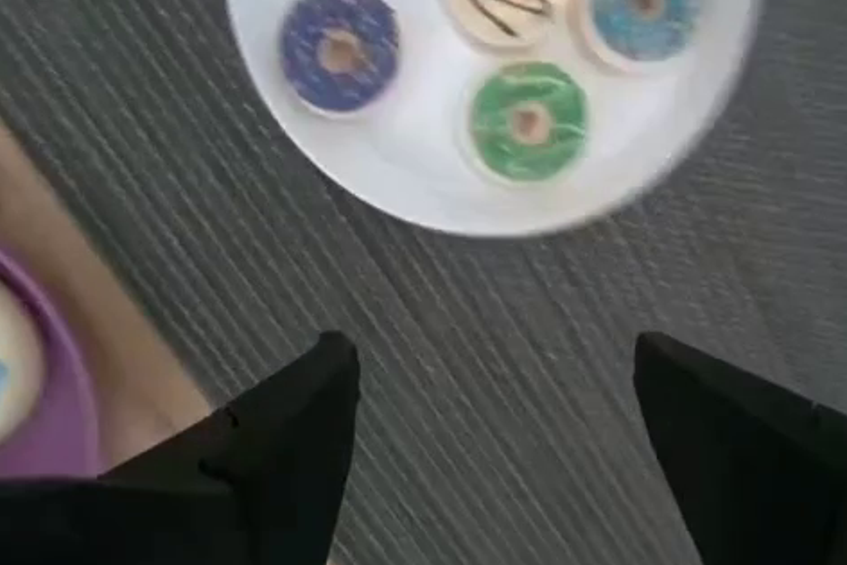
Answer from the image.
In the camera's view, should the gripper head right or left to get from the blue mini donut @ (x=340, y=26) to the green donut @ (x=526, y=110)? right
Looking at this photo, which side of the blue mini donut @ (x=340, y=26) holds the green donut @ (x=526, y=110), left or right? right
